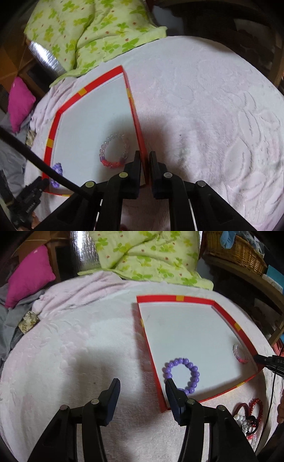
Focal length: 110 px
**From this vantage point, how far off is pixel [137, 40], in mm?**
approx. 388 millimeters

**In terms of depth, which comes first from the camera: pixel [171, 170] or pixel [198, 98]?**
pixel [171, 170]

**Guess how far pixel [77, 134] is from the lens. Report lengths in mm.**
approx. 208 millimeters

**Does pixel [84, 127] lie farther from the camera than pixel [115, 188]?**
yes

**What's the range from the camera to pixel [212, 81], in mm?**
approx. 165 millimeters

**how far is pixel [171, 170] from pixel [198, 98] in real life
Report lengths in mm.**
approx. 119 millimeters

